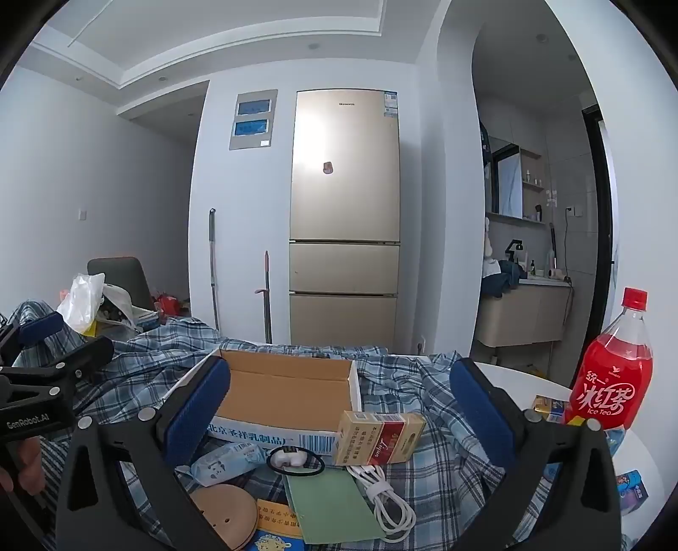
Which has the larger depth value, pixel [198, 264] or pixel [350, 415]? Probably pixel [198, 264].
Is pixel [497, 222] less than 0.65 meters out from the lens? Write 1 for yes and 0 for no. 0
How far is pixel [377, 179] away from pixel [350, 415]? About 1.12 meters apart.
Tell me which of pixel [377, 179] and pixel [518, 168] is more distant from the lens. That would be pixel [518, 168].
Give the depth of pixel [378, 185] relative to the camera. Roughly 1.15 meters from the viewpoint.
